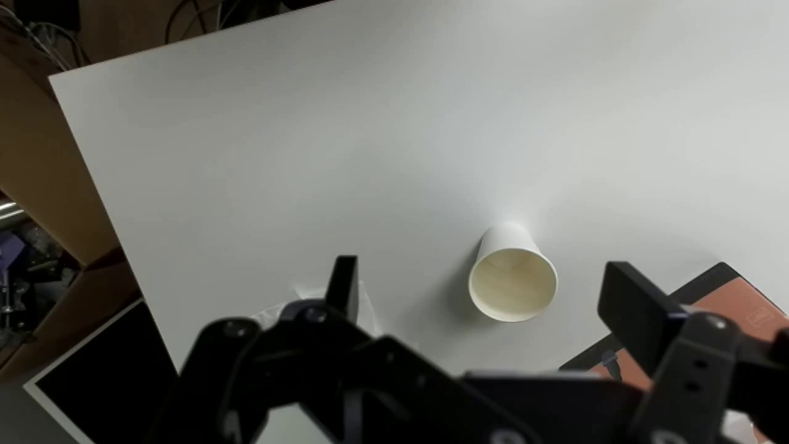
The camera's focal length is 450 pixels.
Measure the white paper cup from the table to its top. 9.9cm
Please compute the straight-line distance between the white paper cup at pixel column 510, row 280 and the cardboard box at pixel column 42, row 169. 107.9cm
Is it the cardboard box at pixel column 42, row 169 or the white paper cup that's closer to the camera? the white paper cup
